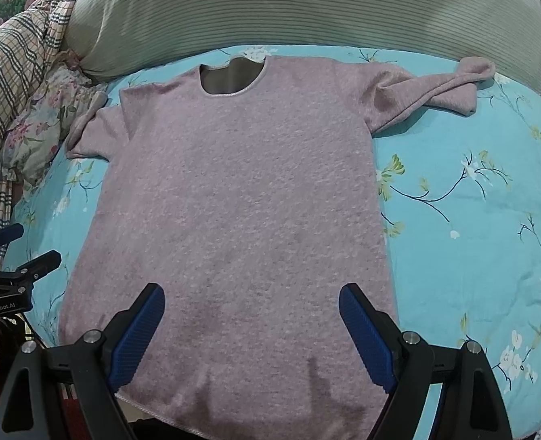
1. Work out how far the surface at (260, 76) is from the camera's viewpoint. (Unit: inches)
Estimated at 16.3 inches.
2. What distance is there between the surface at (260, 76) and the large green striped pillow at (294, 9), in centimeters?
Just about 17.9 centimeters.
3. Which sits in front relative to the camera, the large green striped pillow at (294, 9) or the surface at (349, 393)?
The surface at (349, 393) is the nearer one.
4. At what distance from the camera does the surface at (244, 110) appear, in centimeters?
About 39.2 centimeters from the camera.
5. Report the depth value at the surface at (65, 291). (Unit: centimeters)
About 29.1 centimeters from the camera.
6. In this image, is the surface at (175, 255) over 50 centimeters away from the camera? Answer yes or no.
no
